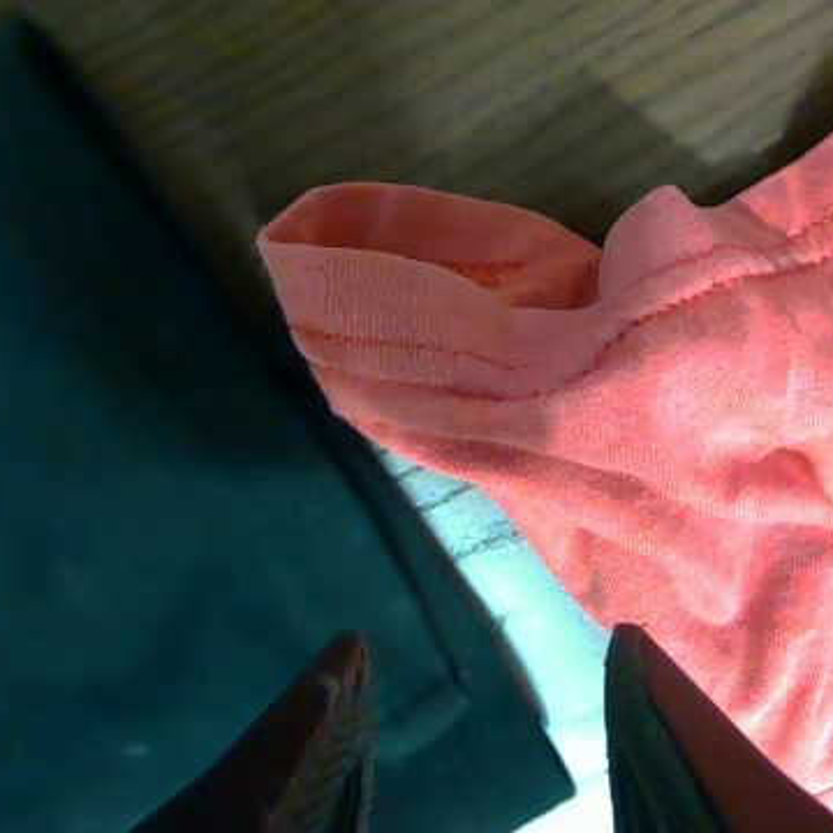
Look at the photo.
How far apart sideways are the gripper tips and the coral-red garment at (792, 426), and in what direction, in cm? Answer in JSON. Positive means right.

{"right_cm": 5.3}

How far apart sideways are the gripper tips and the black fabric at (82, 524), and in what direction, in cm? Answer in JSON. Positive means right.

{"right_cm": -7.3}

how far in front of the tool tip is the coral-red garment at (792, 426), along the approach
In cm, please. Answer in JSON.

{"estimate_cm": 4.4}

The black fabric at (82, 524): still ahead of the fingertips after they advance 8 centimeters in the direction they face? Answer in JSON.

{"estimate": false}

